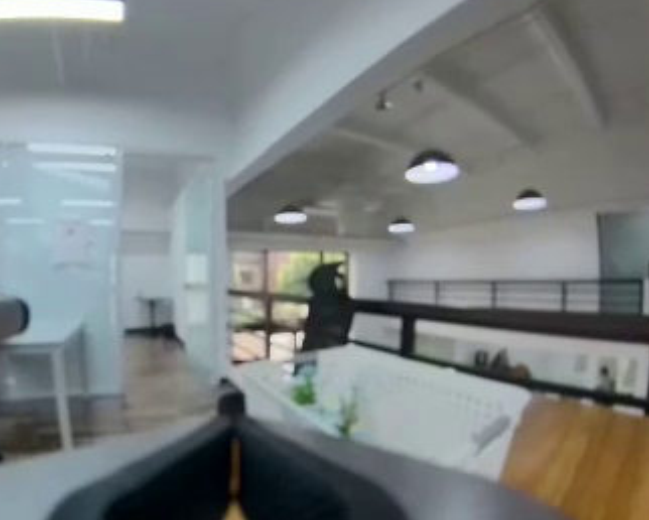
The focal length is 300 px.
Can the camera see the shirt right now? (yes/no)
No.

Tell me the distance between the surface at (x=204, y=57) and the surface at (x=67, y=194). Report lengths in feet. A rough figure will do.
7 feet.

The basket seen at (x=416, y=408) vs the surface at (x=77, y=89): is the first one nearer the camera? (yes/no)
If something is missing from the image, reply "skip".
Yes.

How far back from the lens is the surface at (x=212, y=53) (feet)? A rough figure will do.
9 feet.

